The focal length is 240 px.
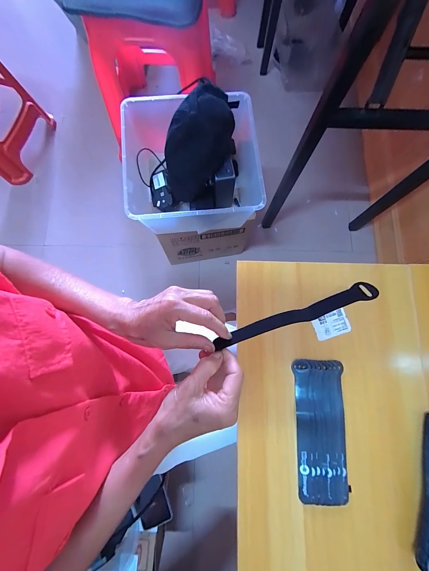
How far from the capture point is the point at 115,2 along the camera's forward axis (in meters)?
0.58

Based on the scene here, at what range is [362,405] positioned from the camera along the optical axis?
0.38 meters

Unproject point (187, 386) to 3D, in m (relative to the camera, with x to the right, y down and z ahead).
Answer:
(-0.027, 0.104, 0.248)

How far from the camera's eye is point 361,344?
0.39 m

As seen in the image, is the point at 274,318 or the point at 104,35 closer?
the point at 274,318

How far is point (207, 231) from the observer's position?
26.67 inches

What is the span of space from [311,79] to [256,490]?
147.4 centimetres

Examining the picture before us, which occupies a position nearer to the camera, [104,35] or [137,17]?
[137,17]

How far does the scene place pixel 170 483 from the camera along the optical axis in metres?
0.77

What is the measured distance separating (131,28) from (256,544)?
1093mm

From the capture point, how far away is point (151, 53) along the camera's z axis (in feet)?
3.18

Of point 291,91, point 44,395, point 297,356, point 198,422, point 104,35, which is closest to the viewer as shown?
point 44,395

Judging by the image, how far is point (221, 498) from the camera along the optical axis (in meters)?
0.76

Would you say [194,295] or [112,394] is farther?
[112,394]

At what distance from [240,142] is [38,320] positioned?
625 millimetres

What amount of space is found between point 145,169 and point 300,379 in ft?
2.00

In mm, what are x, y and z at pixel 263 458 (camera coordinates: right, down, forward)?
(74, 262, 362)

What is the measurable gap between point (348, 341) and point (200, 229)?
1.385 feet

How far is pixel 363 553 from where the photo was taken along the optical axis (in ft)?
1.15

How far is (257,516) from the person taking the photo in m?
0.35

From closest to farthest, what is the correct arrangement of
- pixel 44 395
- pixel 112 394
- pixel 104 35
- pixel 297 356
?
pixel 44 395, pixel 112 394, pixel 297 356, pixel 104 35

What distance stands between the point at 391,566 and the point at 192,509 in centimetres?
61.7

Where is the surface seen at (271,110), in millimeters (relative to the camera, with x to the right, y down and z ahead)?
(276, -843, 1193)
